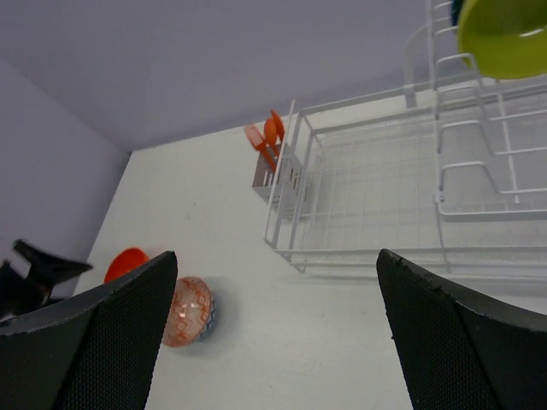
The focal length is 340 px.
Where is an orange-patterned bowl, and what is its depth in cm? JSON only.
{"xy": [192, 312], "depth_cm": 60.4}
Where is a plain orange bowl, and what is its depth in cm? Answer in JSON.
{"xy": [132, 258], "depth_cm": 70.0}
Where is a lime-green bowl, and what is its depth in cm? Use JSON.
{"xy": [504, 32], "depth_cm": 27.7}
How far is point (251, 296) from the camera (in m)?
0.575
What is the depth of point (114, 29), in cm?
65.0
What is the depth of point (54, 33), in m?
0.677
